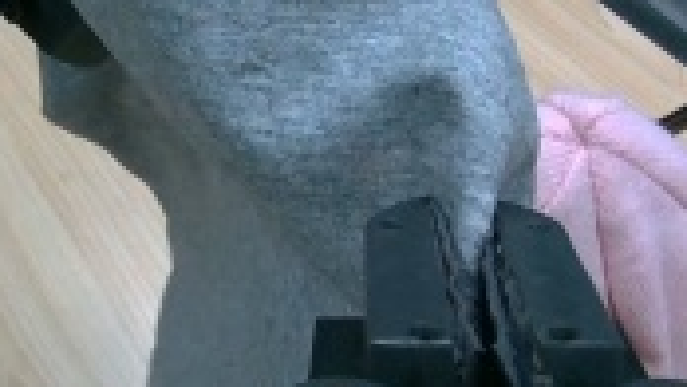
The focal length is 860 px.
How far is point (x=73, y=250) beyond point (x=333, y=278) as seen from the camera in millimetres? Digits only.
323
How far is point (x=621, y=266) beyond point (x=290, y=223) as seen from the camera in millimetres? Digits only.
105
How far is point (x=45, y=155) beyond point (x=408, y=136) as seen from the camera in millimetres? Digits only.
386
